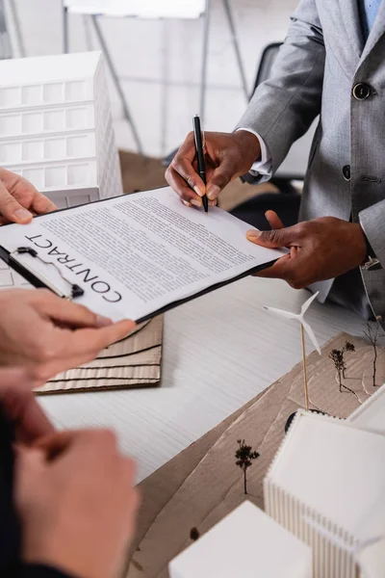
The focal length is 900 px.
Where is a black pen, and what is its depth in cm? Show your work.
Position in the image: (200, 156)
Edges: (195, 115), (206, 212)
Apparent span = √((206 − 195)² + (212 − 115)²) = 98 px
Actual span ≈ 14.5 cm
Depth = focal length × actual span / apparent span = 900 × 14.5 / 98 = 133.2 cm
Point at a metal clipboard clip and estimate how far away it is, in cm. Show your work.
Position in the image: (43, 279)
Edges: (14, 249), (81, 296)
Apparent span = √((81 − 14)² + (296 − 249)²) = 82 px
Actual span ≈ 9.4 cm
Depth = focal length × actual span / apparent span = 900 × 9.4 / 82 = 103.2 cm
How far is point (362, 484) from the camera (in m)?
0.922
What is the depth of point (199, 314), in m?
1.401
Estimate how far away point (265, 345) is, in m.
1.321
